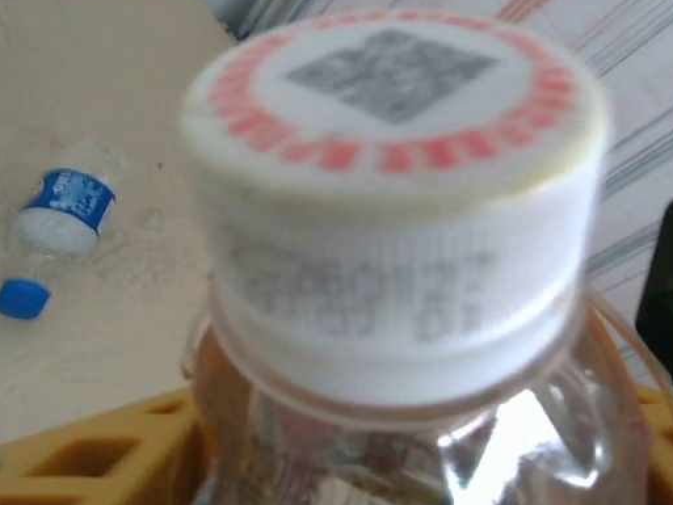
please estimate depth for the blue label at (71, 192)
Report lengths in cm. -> 39.7
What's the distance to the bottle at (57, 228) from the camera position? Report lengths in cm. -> 38.3
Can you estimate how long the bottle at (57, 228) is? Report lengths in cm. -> 15.4
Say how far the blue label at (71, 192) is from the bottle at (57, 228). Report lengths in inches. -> 1.3
